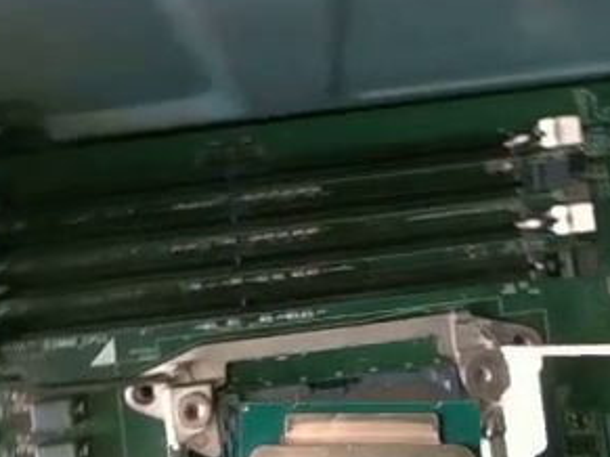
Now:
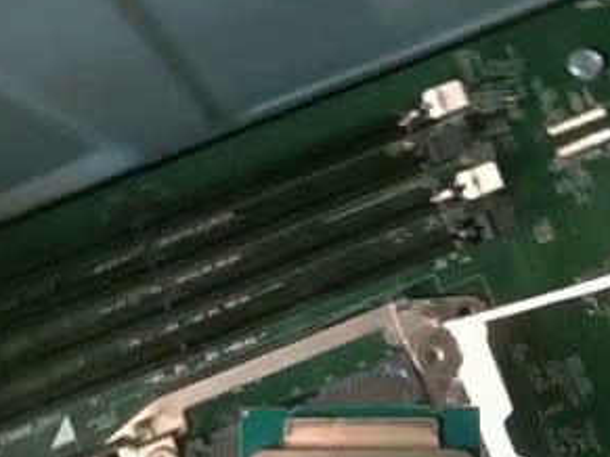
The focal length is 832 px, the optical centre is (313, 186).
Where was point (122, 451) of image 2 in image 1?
[157, 387]
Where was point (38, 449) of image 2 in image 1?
[78, 363]
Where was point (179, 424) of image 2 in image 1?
[218, 375]
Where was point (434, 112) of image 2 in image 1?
[547, 141]
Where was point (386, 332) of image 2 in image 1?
[440, 340]
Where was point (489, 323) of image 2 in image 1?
[544, 358]
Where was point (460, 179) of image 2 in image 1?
[554, 212]
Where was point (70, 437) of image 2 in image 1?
[110, 359]
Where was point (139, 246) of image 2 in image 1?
[223, 195]
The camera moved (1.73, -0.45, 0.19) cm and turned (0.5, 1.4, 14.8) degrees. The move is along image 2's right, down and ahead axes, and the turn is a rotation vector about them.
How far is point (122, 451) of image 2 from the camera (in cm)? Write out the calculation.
In image 1: (157, 387)
Lens distortion: small
Without the rotation = (157, 387) rotated by (-0.5, -1.4, -14.8) degrees = (194, 432)
Disparity in x = 194 - 122 = 72 px
Pixels from centre = 194 - 313 = -119 px
Depth = (focal length × move right - pixels from centre × move ahead) / disparity = (832 × 1.73 - (-119) × 0.19) / 72 = (1439.36 - (-22.61)) / 72 = 1461.97 / 72 = 20.3 cm
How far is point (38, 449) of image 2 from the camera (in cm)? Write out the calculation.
In image 1: (78, 363)
Lens distortion: small
Without the rotation = (78, 363) rotated by (-0.5, -1.4, -14.8) degrees = (110, 429)
Disparity in x = 110 - 38 = 72 px
Pixels from centre = 110 - 313 = -203 px
Depth = (focal length × move right - pixels from centre × move ahead) / disparity = (832 × 1.73 - (-203) × 0.19) / 72 = (1439.36 - (-38.57)) / 72 = 1477.93 / 72 = 20.5 cm
